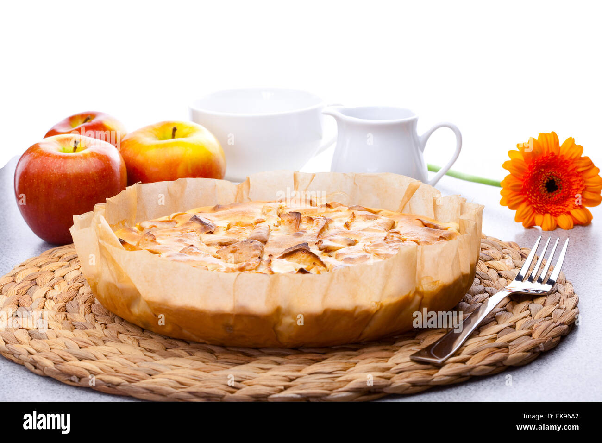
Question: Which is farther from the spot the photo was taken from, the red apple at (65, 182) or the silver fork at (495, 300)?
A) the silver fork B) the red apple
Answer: B

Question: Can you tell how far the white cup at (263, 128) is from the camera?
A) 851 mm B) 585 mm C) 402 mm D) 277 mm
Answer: A

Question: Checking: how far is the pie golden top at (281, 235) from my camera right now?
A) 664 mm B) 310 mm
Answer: A

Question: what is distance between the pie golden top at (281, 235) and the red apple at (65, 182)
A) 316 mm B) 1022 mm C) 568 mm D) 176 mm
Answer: D

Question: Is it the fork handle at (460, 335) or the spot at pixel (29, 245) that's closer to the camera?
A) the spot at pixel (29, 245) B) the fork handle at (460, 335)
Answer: B

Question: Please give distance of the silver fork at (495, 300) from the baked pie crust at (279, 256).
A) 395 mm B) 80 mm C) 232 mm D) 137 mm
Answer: D

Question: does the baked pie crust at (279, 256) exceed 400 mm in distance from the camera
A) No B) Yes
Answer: B

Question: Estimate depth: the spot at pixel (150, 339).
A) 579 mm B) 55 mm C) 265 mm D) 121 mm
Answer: A

